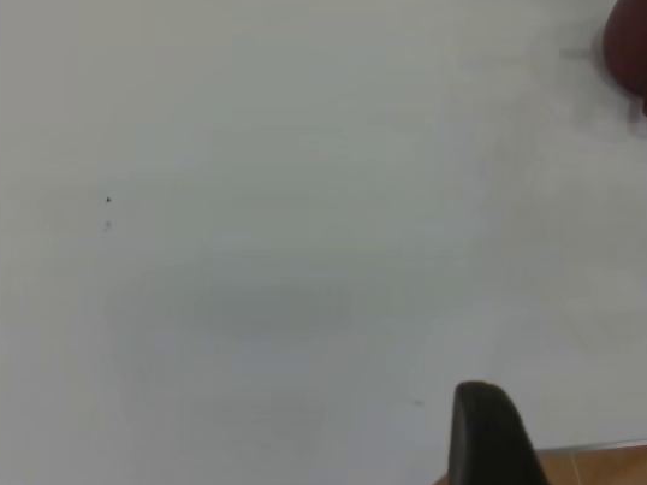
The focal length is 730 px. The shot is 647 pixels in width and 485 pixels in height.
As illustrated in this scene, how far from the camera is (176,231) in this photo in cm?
52.7

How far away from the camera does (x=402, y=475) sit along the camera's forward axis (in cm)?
45.1

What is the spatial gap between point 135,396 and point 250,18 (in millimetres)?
328

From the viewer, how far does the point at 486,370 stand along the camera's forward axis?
484 millimetres

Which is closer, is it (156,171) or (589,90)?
(156,171)

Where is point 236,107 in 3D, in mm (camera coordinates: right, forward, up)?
(-68, 579, 105)

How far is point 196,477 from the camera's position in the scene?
0.45 m

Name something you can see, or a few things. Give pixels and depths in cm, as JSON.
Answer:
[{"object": "cup", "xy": [646, 41], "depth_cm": 54.8}]

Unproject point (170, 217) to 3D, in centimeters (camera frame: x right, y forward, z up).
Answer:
(-11.1, 53.2, 1.8)

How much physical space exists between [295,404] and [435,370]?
95 mm

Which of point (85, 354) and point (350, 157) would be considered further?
point (350, 157)

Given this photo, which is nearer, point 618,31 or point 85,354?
point 85,354

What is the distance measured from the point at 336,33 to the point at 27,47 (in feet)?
0.82

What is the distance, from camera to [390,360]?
48.5 cm

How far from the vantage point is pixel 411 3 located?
24.92 inches

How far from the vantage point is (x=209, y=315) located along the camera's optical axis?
49.7 cm

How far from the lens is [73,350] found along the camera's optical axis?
1.588 ft

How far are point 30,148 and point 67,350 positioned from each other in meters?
0.17
